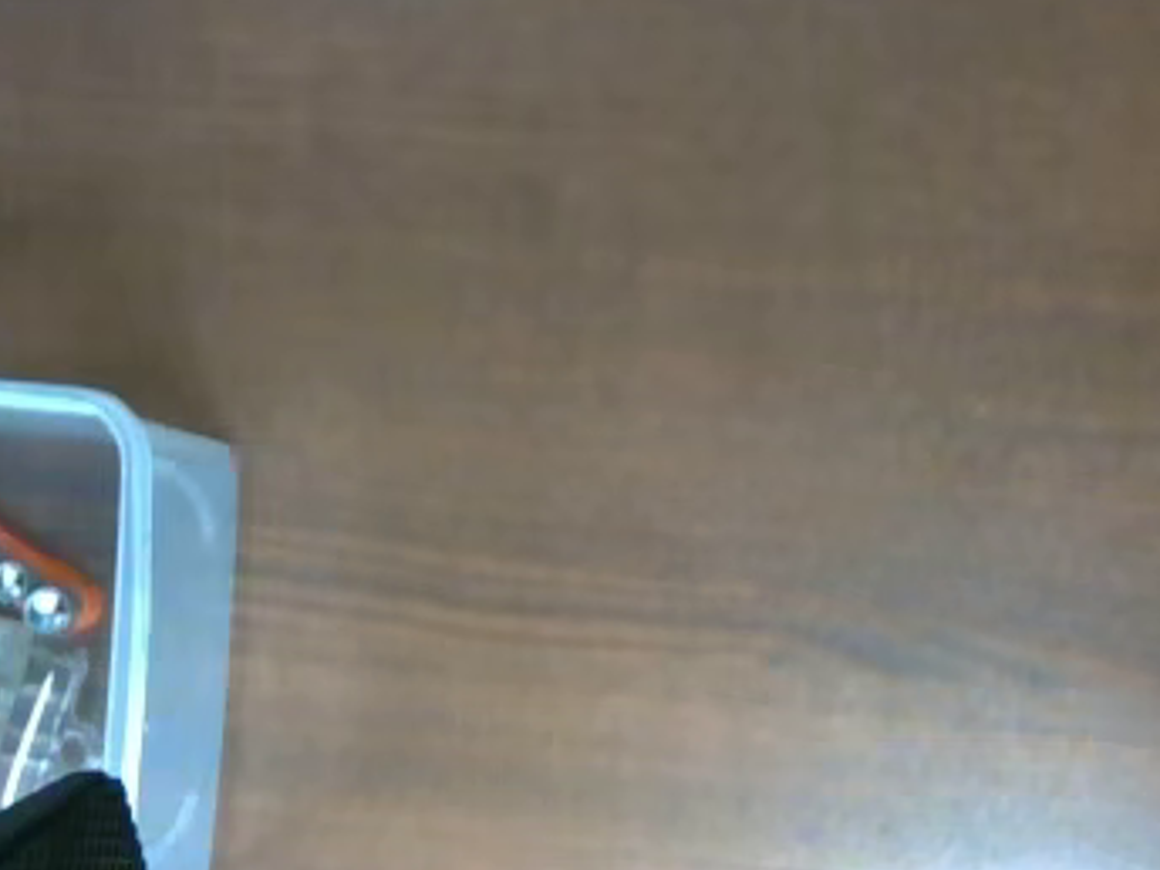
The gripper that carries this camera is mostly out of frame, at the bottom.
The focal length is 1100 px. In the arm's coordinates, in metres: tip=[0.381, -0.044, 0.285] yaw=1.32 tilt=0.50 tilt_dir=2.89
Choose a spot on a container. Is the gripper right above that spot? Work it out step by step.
Container: pixel (48, 446)
Where the gripper would land: (652, 582)
Error right in the picture ≈ -0.220 m
Error up in the picture ≈ 0.047 m
Picture right, in the arm's axes = (cos(yaw), sin(yaw)) = (cos(1.32), sin(1.32)) = (0.248, 0.969)
Picture up, in the arm's axes = (-sin(yaw), cos(yaw)) = (-0.969, 0.248)
Move = error right × picture right + error up × picture up = -0.220 × (0.248, 0.969) + 0.047 × (-0.969, 0.248) = (-0.100, -0.202) m
Goal = tip + move = (0.381, -0.044) + (-0.100, -0.202) = (0.281, -0.246) m
Length of the move = √((-0.100)² + (-0.202)²) = 0.225 m
Lined up (within 0.02 m)? 0.225 ≥ 0.02, so no
